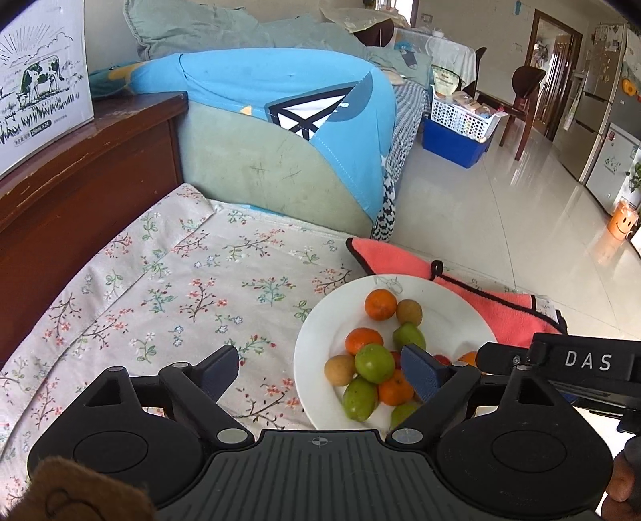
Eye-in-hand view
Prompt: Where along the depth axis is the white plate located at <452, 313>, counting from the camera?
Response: Approx. 11.6 inches.

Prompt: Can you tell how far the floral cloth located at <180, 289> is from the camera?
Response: Approx. 12.2 inches.

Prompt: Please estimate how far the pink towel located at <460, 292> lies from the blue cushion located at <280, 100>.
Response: Approx. 12.1 inches.

